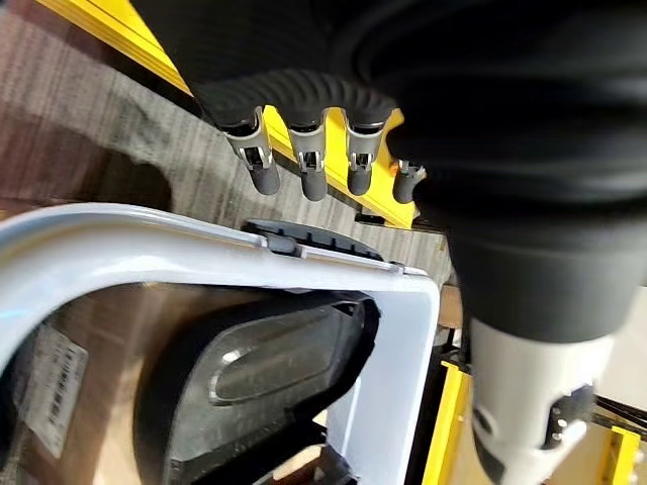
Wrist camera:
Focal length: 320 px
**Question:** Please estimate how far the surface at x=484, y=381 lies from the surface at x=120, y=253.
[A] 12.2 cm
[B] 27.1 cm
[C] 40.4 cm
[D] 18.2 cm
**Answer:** [A]

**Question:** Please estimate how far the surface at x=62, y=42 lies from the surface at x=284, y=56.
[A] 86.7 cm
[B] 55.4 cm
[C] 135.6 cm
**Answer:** [B]

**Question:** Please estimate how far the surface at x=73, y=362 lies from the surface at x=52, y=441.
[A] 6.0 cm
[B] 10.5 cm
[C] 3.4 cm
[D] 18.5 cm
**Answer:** [A]

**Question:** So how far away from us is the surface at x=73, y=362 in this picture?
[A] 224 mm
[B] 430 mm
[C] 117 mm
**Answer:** [A]

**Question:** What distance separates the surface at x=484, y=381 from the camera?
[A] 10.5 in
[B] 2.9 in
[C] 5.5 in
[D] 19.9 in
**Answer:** [B]

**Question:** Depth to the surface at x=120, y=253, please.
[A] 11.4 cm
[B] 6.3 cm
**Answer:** [A]

